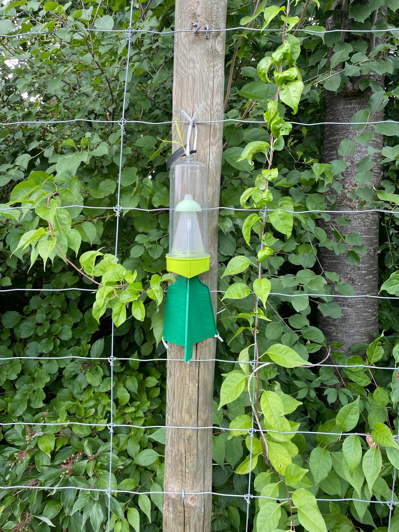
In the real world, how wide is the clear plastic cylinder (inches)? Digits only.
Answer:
2.6
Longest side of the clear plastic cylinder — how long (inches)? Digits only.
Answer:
7.0
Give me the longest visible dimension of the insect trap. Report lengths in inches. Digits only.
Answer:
14.8
